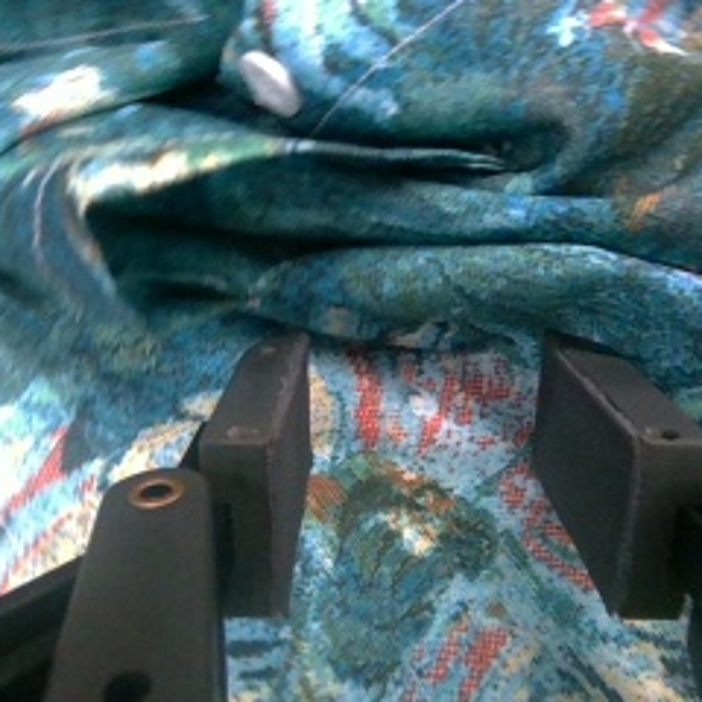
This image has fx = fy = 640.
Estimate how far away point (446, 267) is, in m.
0.090
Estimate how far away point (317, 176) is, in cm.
9.3
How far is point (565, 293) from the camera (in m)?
0.088
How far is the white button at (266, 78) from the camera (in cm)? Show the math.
Physical size: about 1.1 cm
Edges: (252, 50), (285, 115)
Apparent size = sqrt((285 - 252)^2 + (115 - 50)^2) = 73 px
Distance = focal length * physical size / apparent size = 640 * 1.1 / 73 = 9.6 cm
